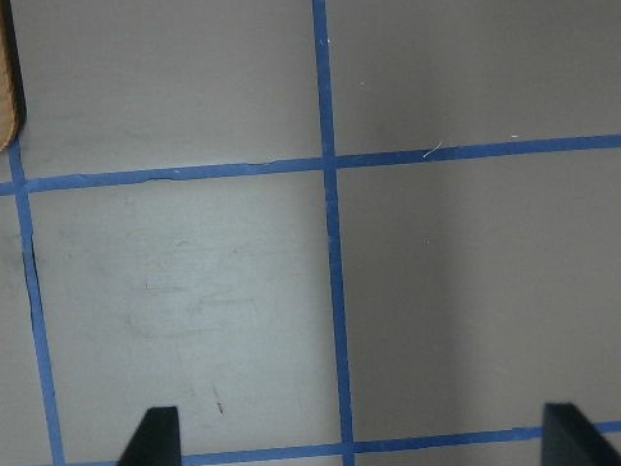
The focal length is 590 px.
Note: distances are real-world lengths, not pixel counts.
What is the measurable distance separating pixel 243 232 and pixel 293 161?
6.8 centimetres

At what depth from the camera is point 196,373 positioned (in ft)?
1.608

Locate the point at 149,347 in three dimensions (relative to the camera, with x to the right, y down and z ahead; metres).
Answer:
(-0.131, 0.093, 0.486)

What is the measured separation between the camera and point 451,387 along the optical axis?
494 mm

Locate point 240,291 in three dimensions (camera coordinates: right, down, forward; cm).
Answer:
(-5.6, 4.6, 47.7)

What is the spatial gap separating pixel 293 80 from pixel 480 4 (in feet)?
0.496

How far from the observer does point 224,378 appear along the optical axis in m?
0.491

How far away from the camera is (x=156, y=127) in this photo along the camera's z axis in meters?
0.452

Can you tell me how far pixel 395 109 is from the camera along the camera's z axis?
0.451 meters

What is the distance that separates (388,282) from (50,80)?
0.999 feet

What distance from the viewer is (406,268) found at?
1.557 ft

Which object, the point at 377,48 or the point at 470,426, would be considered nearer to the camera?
the point at 377,48

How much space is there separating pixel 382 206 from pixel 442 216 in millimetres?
48

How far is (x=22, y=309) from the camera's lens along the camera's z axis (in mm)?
479

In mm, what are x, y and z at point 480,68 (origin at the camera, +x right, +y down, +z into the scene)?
(130, -125, 445)

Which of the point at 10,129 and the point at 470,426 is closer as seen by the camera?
the point at 10,129

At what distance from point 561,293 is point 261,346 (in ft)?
0.806

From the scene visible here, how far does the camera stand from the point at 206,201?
0.463 meters

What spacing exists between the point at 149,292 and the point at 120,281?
2.4 centimetres

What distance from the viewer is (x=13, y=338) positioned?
1.585 ft

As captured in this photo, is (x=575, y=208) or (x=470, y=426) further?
(x=470, y=426)
